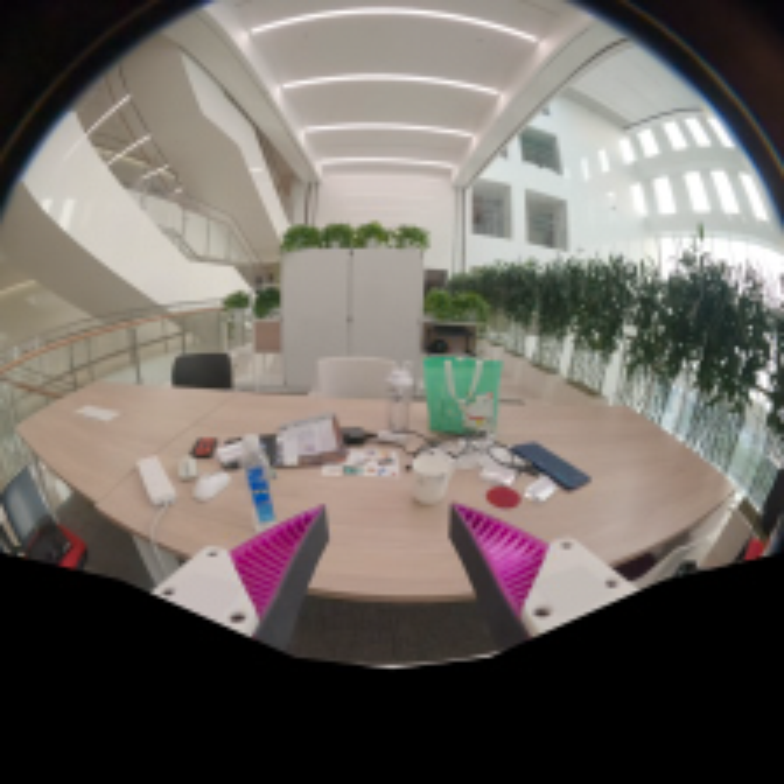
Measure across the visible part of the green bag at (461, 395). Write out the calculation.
Real size ≈ 24.3 cm
Edge pixels: (428, 395), (498, 395)
Size in pixels = 498 − 428 = 70 px
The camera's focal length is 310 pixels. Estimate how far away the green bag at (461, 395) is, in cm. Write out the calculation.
Distance = focal length × real size / size in pixels = 310 × 24.3 / 70 = 107.6 cm
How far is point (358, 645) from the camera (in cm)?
109.4
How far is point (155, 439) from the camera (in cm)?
83.9
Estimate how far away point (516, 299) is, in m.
4.310
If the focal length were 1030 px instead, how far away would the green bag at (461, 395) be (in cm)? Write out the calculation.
Distance = focal length × real size / size in pixels = 1030 × 24.3 / 70 = 357.6 cm
